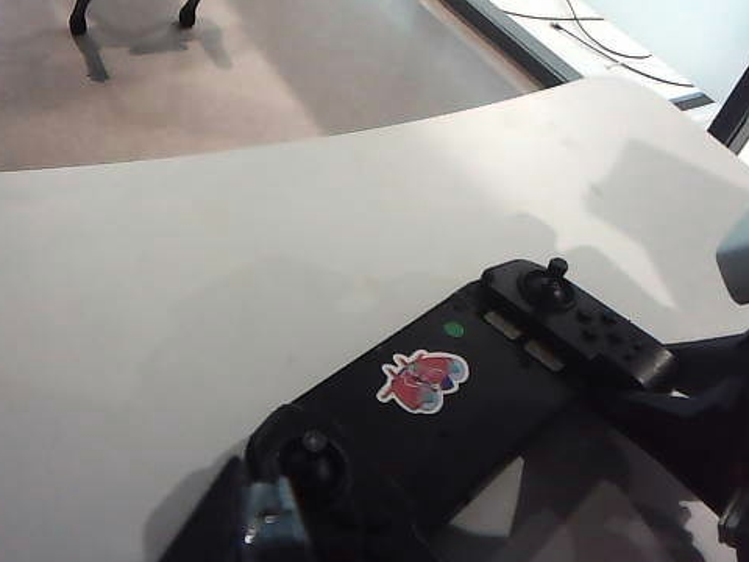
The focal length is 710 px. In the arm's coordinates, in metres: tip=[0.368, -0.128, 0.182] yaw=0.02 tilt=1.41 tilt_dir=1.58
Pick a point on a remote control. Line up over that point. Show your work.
Remote control: at (461, 389)
Where the gripper would land: below the picture
Offset right in the picture ≈ 0.094 m
Offset up in the picture ≈ 0.161 m
Picture right, in the arm's axes = (cos(yaw), sin(yaw)) = (cos(0.02), sin(0.02)) = (1.000, 0.020)
Picture up, in the arm's axes = (-sin(yaw), cos(yaw)) = (-0.020, 1.000)
Move = offset right · picture right + offset up · picture up = 0.094 · (1.000, 0.020) + 0.161 · (-0.020, 1.000) = (0.091, 0.163) m
New position = tip + move = (0.368, -0.128) + (0.091, 0.163) = (0.459, 0.035) m
Length of the move = √(0.091² + 0.163²) = 0.187 m
Lined up to begin with (within 0.02 m)? 0.187 ≥ 0.02, so no
